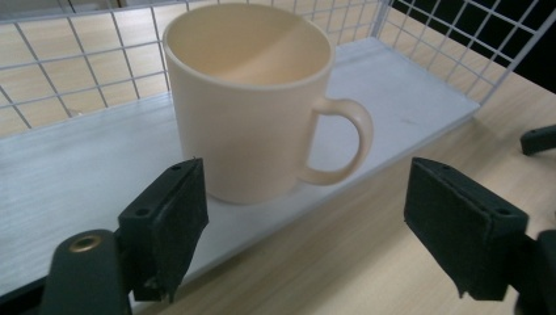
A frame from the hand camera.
Pixel [361, 198] lies at roughly 8.5 inches from the camera.
Pixel [382, 116] sits 10.1 inches from the camera.
The image puts pixel [380, 36] at a depth of 15.4 inches.
Measured from the camera, pixel [129, 108] is 8.8 inches away.
The distance between the lens and pixel [3, 106] is 7.3 inches.
Looking through the camera, pixel [175, 223] is about 2.9 inches away.
Relative to the camera, pixel [345, 248] sits at a depth of 7.4 inches.
Measured in 3D, the distance from pixel [345, 248] to pixel [175, 223] is 5.6 inches.
